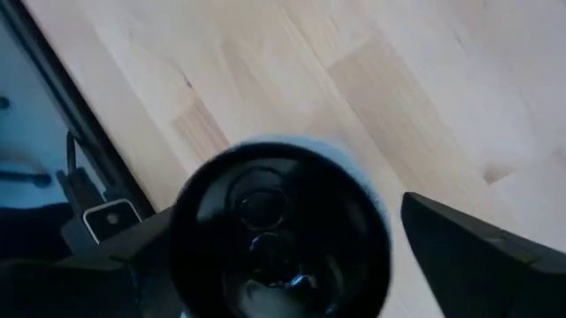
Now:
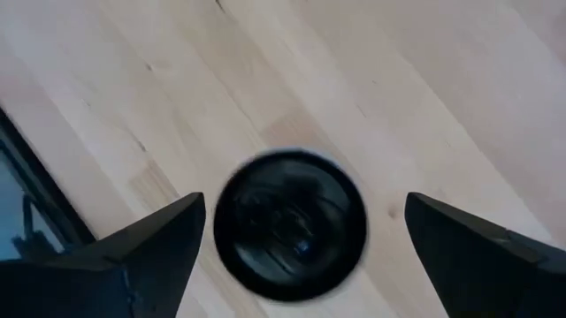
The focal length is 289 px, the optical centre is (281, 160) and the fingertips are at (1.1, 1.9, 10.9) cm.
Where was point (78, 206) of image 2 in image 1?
[118, 144]
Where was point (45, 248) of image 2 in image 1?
[88, 187]
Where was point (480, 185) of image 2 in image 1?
out of view
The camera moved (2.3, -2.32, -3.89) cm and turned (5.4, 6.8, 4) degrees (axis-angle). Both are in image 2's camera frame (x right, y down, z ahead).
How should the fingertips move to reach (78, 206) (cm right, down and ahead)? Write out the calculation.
In image 1: (118, 144)
Lens distortion: small
With the camera's turn undone = (118, 144) rotated by (-5.4, -6.8, -4) degrees = (69, 185)
Disparity in y = 185 − 206 = -21 px
Pixels from centre = 185 − 160 = 25 px
Depth = (focal length × move down − pixels from centre × move ahead) / disparity = (289 × (-2.32) − 25 × (-3.89)) / (-21) = (-670.48 − (-97.25)) / (-21) = -573.23 / (-21) = 27.3 cm
Right of the camera ≈ -19.5 cm
Down from the camera ≈ 4.4 cm
Offset = (right, down, depth) − fingertips = (-19.5, 4.4, 27.3) − (1.1, 1.9, 10.9) = (-20.6, 2.5, 16.4) cm
If I closed now, would that point be between the fingertips? no
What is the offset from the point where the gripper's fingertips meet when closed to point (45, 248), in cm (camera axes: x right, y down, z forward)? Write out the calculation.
In image 1: (88, 187)
Lens distortion: small, but the shift is too small to rely on once the turn is undone
Depth ≈ 25.1 cm
Right of the camera ≈ -20.8 cm
Down from the camera ≈ 7.8 cm
Offset = (right, down, depth) − fingertips = (-20.8, 7.8, 25.1) − (1.1, 1.9, 10.9) = (-21.9, 5.9, 14.2) cm
If I closed now, would that point be between the fingertips? no
